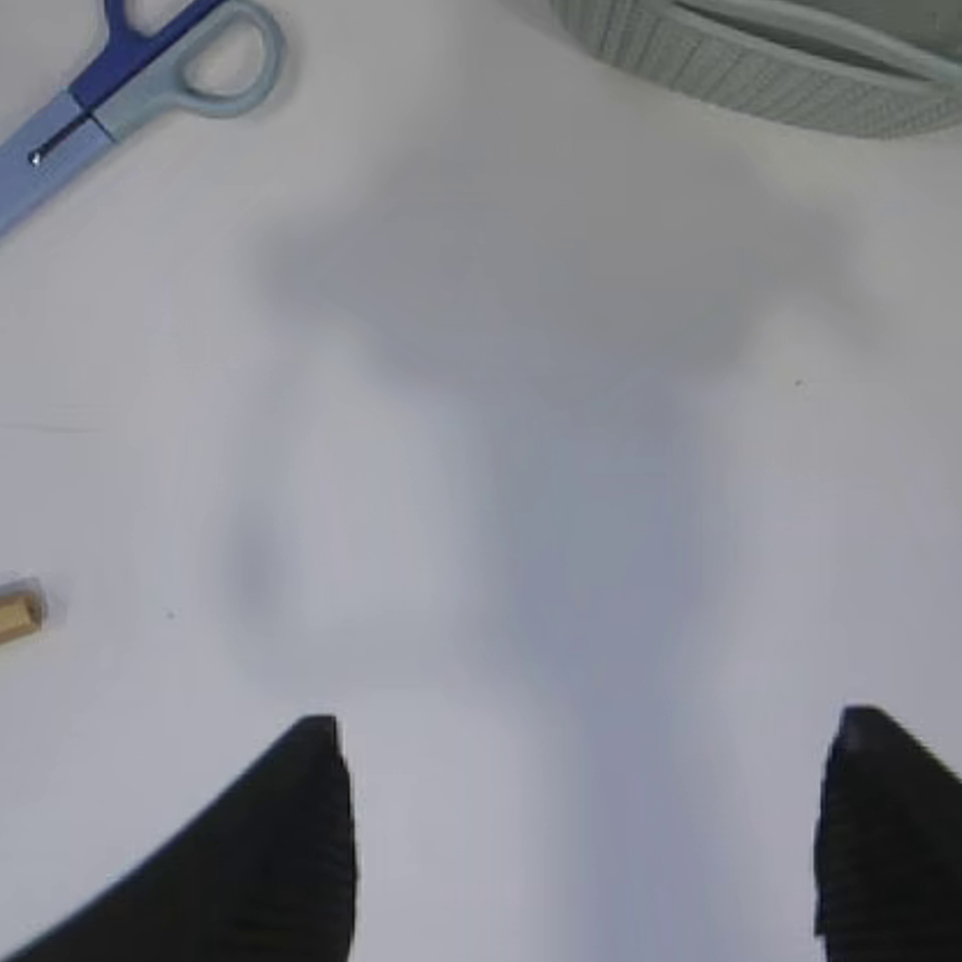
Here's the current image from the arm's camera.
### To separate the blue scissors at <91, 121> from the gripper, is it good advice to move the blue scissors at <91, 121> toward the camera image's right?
no

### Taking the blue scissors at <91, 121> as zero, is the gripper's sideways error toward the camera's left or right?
right

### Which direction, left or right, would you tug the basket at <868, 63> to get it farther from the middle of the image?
right

